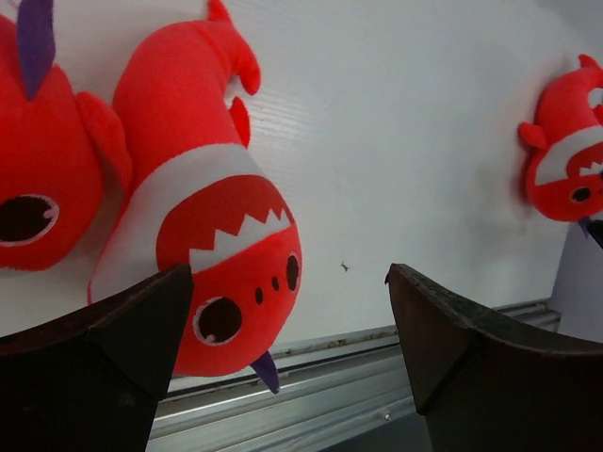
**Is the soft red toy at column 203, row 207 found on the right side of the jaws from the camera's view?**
nope

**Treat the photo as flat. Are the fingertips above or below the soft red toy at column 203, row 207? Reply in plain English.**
In the photo, the fingertips are below the soft red toy at column 203, row 207.

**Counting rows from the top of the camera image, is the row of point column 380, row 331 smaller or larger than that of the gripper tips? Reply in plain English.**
The row number is larger for point column 380, row 331.

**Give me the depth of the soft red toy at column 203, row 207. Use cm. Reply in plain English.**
The soft red toy at column 203, row 207 lies at roughly 16.4 cm from the camera.

